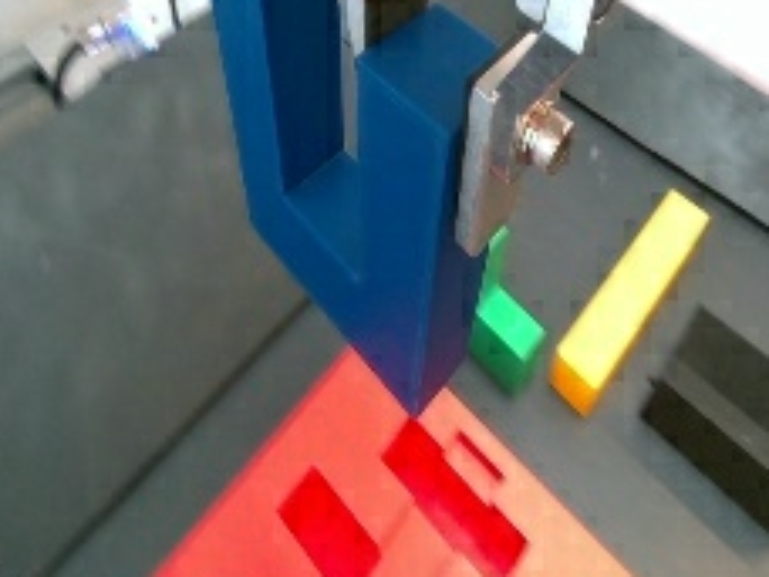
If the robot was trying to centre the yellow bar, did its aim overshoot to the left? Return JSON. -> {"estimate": "yes"}
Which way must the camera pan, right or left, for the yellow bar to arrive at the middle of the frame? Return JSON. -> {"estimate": "right"}
